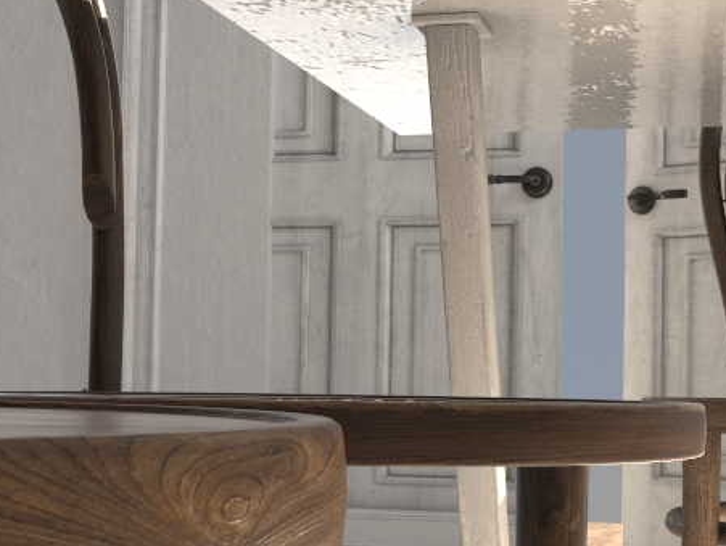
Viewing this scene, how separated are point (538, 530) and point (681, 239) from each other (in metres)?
3.33

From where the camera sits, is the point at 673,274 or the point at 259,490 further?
the point at 673,274

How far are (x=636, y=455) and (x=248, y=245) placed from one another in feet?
10.5

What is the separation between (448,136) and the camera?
1160 millimetres

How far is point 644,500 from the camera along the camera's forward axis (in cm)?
389

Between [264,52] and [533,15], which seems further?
[264,52]

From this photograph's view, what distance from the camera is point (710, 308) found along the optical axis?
383 cm

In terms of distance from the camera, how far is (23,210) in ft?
13.3

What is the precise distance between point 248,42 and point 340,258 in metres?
0.64

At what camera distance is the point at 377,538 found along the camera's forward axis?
12.0 ft

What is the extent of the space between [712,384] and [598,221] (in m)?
41.5

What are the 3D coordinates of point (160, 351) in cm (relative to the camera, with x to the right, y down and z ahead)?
(-55, 22, 391)

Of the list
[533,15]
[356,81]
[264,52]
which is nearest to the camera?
[533,15]

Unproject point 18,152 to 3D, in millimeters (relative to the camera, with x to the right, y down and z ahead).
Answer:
(-966, -338, 4076)

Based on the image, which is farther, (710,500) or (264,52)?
(264,52)

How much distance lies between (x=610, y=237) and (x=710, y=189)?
43.8 metres

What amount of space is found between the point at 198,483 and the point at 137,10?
390cm

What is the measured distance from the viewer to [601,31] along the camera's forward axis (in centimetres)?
117

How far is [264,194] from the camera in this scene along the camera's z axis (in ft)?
12.7

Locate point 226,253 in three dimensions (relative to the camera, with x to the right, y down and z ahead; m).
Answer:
(-0.37, -0.05, 3.88)

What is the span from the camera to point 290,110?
3.90 m

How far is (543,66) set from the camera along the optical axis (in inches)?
51.2

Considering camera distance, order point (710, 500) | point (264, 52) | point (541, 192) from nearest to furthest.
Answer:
point (710, 500)
point (541, 192)
point (264, 52)
